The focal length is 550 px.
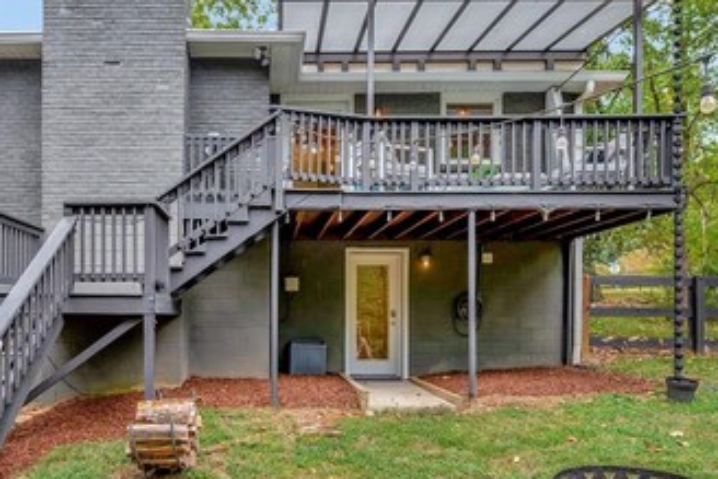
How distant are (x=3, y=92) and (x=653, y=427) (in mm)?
9152

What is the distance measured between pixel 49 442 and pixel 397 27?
7.34 metres

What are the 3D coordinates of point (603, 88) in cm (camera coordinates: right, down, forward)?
(413, -264, 1074)

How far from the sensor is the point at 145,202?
5.40 meters

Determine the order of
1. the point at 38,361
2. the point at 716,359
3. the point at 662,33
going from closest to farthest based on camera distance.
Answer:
1. the point at 38,361
2. the point at 716,359
3. the point at 662,33

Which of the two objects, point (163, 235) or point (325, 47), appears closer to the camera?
point (163, 235)

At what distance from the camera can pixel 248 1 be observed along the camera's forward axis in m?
17.3

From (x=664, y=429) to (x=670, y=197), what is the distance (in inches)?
118

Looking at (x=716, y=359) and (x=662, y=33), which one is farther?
(x=662, y=33)

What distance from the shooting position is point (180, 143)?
726cm

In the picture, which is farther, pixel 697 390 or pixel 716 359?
pixel 716 359

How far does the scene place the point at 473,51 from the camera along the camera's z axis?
9.92 meters

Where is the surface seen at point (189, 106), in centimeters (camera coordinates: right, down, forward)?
(-259, -200, 801)

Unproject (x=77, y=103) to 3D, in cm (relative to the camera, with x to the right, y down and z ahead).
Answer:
(-387, -186, 705)

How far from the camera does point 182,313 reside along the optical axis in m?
7.34

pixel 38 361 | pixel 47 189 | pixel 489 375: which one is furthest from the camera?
pixel 489 375

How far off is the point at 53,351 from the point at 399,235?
5336 mm

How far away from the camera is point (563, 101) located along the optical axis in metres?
10.5

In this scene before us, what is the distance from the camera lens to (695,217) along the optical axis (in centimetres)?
1811

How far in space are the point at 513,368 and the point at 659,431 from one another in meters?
3.92

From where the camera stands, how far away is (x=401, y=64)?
10100mm

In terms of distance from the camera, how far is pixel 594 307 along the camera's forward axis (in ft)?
36.6

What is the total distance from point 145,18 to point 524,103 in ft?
21.1
